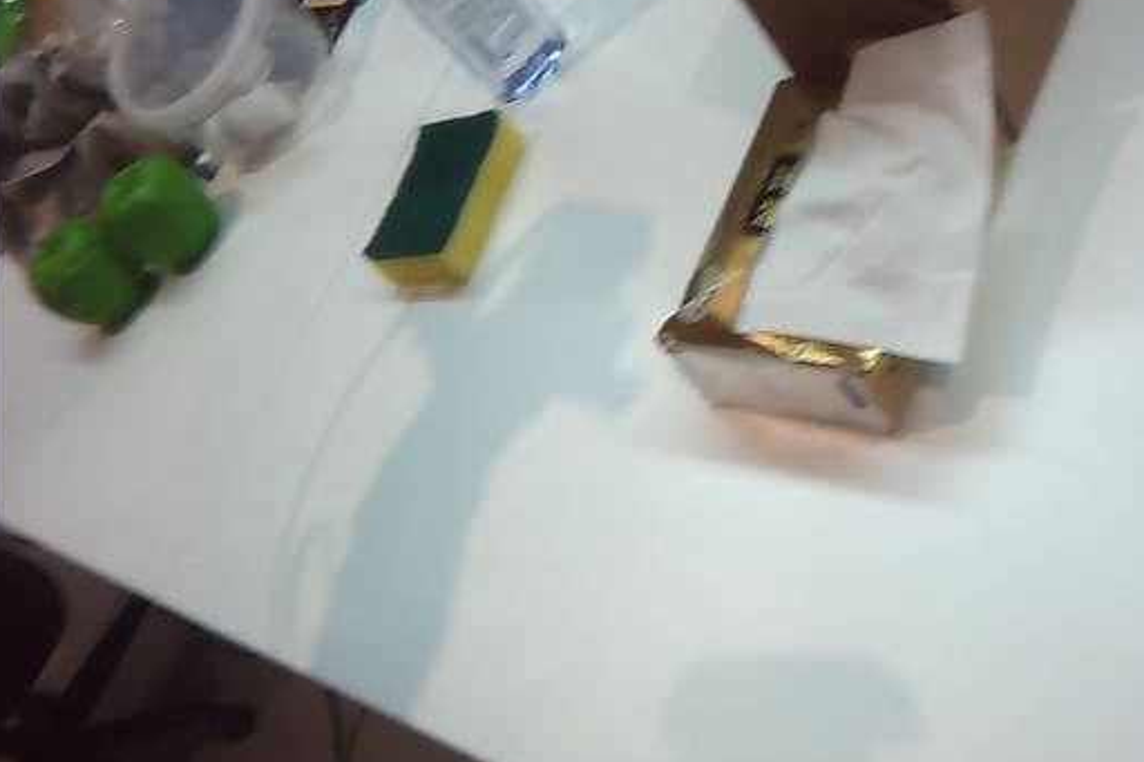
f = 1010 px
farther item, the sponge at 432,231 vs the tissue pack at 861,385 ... The sponge
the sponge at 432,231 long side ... 5 inches
